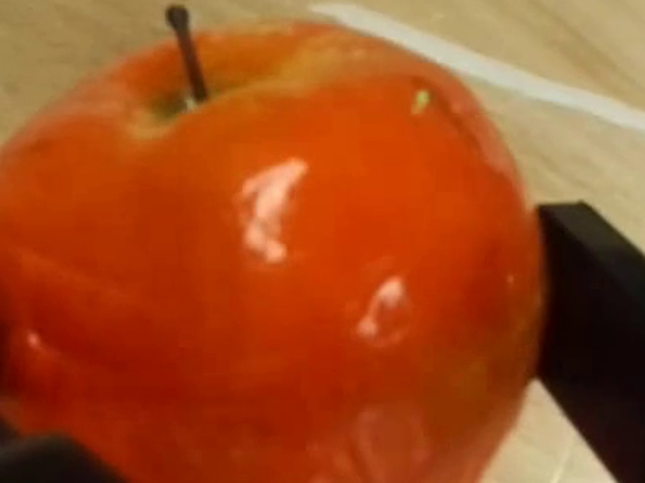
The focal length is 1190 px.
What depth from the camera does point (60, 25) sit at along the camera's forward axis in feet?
0.66

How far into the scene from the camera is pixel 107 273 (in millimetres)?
131

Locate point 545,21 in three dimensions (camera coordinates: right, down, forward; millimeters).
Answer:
(40, -41, 233)

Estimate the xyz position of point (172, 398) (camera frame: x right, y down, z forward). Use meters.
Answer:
(-0.016, 0.017, 0.129)

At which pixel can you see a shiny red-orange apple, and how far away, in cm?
(252, 280), 12.5 cm

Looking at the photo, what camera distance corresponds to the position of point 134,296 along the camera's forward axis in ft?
0.42

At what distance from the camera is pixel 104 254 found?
0.13 m

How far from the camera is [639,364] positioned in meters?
0.14

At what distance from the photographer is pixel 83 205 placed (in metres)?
0.13

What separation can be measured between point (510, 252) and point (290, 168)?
3.1 centimetres

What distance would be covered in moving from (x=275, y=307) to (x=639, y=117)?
130mm

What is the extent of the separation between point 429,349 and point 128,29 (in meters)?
0.10

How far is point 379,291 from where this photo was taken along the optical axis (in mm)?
131

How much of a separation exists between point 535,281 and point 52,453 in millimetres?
77

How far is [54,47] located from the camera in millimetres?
202
